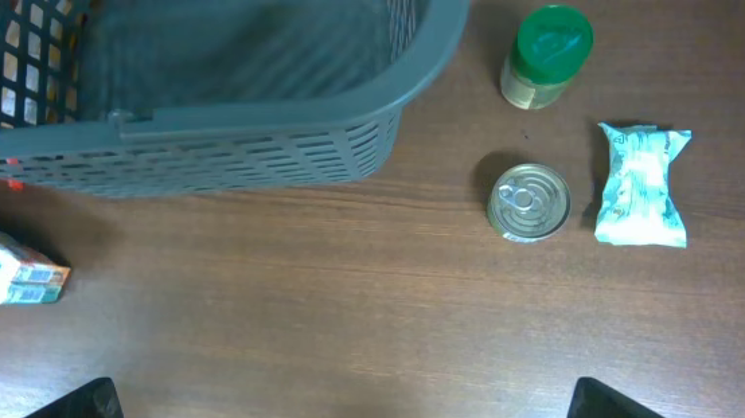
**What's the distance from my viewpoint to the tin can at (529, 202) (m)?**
0.430 m

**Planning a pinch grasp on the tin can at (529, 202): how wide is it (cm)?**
7.8 cm

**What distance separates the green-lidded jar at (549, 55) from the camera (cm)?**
39.1 cm

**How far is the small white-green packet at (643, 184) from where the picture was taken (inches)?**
16.4 in

